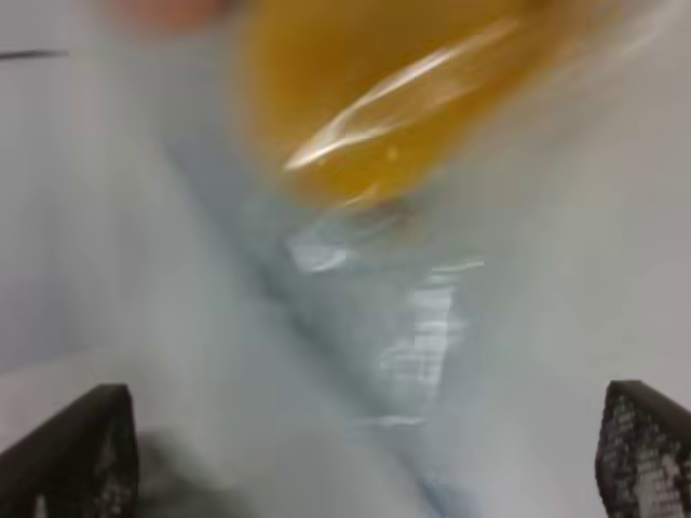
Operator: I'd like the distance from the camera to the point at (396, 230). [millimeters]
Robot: 247 mm
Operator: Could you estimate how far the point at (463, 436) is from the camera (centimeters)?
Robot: 24.8 cm
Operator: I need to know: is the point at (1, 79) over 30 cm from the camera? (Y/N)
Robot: Y
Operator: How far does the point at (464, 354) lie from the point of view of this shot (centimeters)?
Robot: 23.5 cm
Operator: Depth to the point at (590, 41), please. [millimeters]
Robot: 167 mm
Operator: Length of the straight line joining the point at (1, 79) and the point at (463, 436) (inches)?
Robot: 19.3 in
